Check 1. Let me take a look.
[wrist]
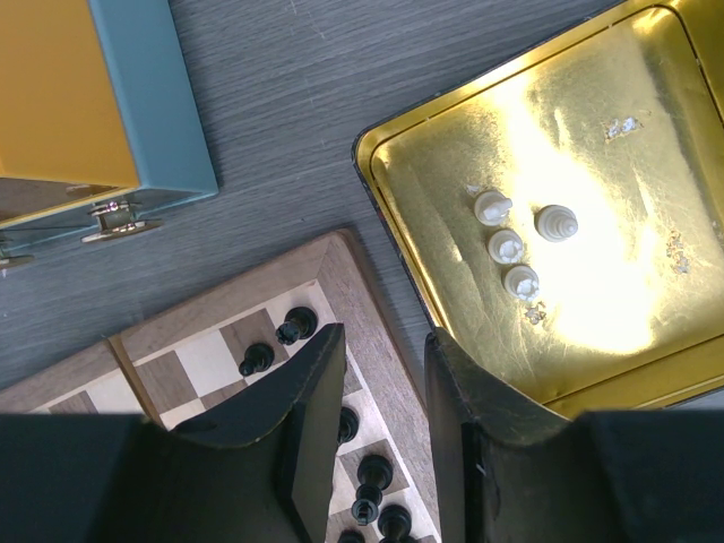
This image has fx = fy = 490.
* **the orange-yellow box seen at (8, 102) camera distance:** 15.4 centimeters
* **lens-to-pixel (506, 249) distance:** 24.2 centimeters
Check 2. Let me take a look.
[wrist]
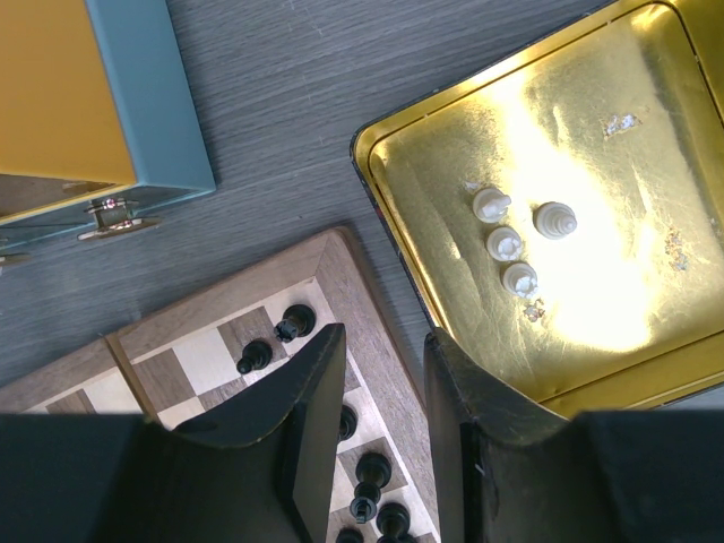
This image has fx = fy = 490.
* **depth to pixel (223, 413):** 8.2 centimeters
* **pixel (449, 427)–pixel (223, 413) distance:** 3.8 centimeters
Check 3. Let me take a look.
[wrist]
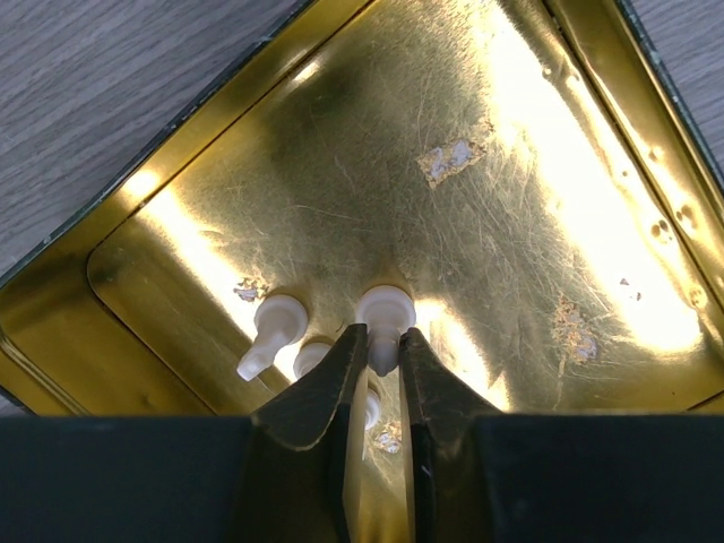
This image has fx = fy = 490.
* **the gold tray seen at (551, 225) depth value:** 14.9 centimeters
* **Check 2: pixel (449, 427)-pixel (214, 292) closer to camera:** pixel (449, 427)
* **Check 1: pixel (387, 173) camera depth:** 26.6 centimeters
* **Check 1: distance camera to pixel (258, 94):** 27.7 centimeters
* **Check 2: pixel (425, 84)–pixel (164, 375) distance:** 21.5 centimeters
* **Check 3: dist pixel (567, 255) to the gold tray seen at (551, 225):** 1.1 centimeters
